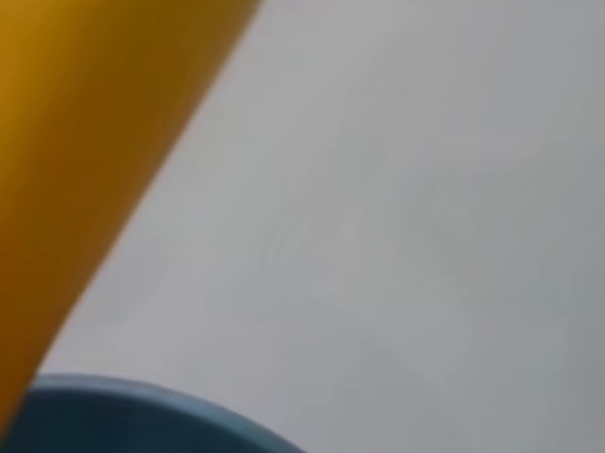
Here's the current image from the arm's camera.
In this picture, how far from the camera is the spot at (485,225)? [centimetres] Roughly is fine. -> I'd say 40 centimetres.
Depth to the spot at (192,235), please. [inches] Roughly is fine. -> 18 inches, roughly.
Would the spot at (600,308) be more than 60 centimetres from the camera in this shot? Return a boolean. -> false
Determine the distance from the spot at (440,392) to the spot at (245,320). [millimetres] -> Approximately 78 millimetres.
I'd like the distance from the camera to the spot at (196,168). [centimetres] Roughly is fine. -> About 47 centimetres.
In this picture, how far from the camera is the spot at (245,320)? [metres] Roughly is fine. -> 0.41 metres from the camera.
